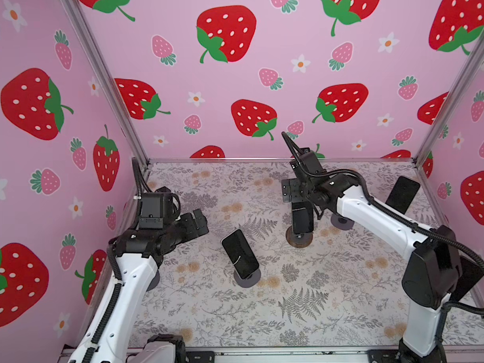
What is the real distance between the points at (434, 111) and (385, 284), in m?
0.674
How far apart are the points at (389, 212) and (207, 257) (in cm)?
62.2
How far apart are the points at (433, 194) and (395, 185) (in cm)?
34.7
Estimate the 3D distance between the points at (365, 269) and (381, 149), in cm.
56.0
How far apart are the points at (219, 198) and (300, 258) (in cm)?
38.5
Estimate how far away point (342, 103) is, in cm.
106.6
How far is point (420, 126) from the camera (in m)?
1.139
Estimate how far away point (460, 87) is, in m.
0.981
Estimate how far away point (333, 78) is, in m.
0.997
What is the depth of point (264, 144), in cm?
120.6
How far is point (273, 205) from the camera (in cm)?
109.5
